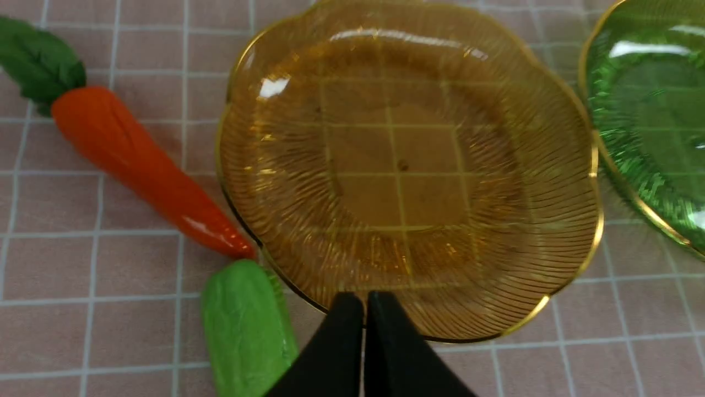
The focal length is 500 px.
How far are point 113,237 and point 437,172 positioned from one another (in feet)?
0.696

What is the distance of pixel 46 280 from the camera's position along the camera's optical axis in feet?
0.935

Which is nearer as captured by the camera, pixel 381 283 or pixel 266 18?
pixel 381 283

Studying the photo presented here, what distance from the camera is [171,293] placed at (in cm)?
29.4

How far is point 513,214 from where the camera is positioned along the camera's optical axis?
13.62 inches

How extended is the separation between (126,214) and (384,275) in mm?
163

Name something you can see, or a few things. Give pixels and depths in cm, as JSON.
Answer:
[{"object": "ribbed translucent amber plate", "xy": [407, 166], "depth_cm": 34.6}]

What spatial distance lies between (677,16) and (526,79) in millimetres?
161

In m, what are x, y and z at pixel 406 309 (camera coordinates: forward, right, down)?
(0.301, 0.031, 0.064)

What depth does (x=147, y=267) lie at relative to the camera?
29.6cm

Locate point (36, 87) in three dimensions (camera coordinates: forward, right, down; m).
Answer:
(0.293, -0.187, -0.069)

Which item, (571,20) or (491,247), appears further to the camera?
(571,20)

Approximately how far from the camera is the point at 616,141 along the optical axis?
0.382 metres

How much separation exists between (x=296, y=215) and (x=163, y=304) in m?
0.094

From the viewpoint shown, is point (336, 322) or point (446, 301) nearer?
point (336, 322)

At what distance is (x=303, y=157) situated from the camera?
1.090 ft

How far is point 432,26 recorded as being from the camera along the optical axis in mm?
347

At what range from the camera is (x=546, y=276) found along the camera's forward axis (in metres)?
0.317
